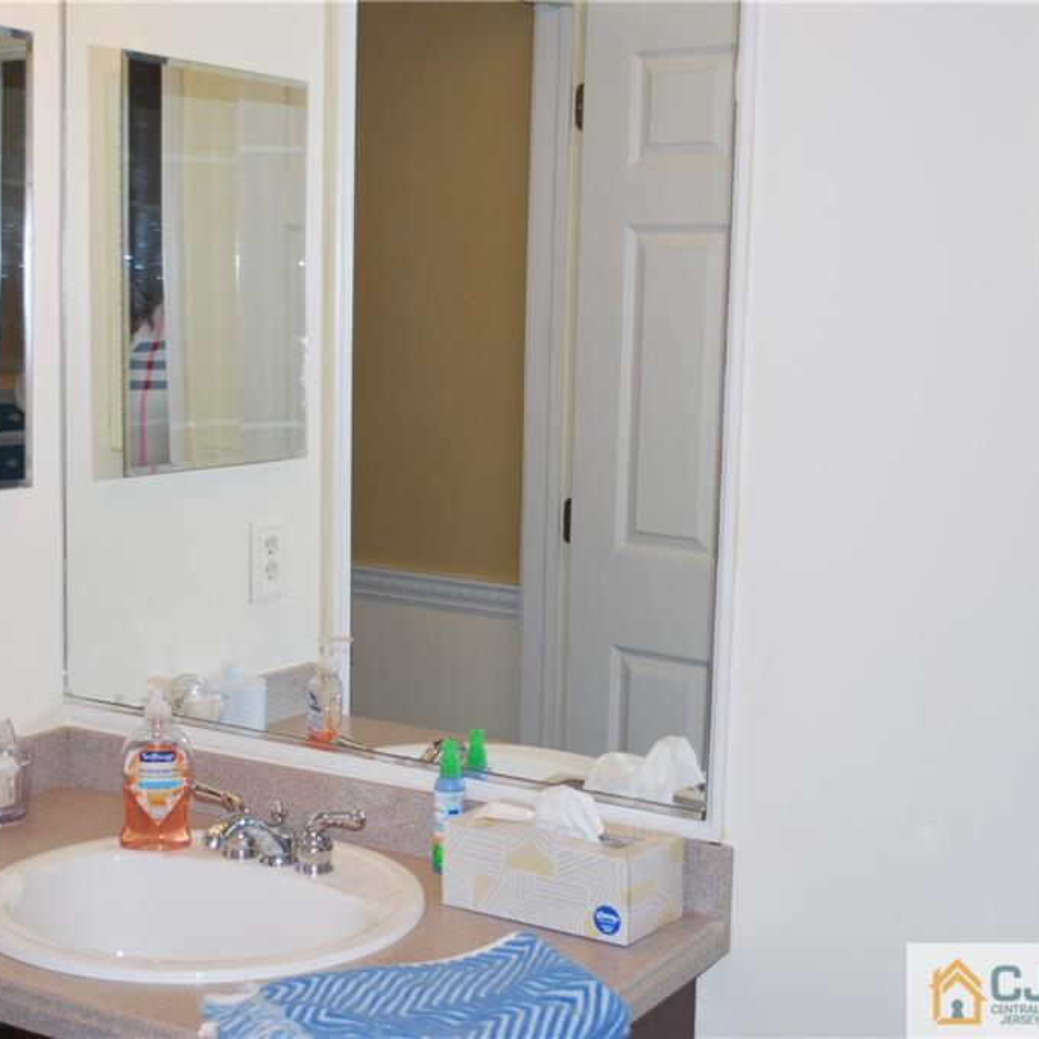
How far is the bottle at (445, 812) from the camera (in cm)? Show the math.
Edges: (445, 738), (441, 873)
True size: about 15.3 cm
Size in pixels = sqrt((445 - 441)^2 + (873 - 738)^2) = 135 px
Focal length: about 1810 px
Distance = focal length * true size / size in pixels = 1810 * 15.3 / 135 = 205.1 cm
